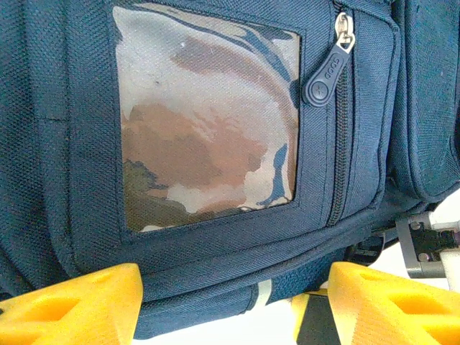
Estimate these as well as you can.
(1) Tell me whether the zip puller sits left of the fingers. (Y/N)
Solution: N.
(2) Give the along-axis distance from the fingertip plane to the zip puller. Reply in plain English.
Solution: The approach depth from the fingertips to the zip puller is about 0.067 m.
